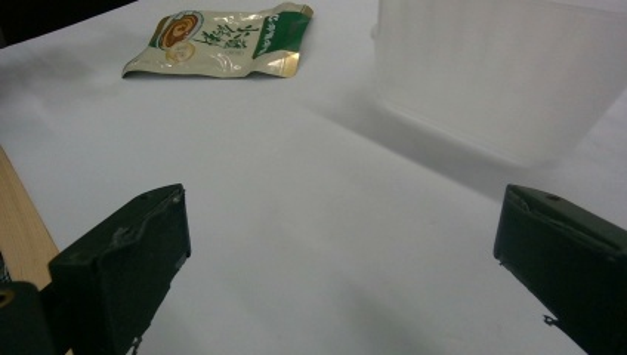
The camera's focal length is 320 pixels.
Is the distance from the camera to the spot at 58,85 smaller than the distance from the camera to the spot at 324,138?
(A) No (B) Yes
A
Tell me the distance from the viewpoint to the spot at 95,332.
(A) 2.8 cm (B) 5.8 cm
B
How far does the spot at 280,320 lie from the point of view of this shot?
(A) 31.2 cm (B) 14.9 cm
B
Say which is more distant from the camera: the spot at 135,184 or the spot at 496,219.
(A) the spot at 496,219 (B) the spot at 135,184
B
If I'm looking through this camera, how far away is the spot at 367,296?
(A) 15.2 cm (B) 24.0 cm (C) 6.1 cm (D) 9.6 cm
A
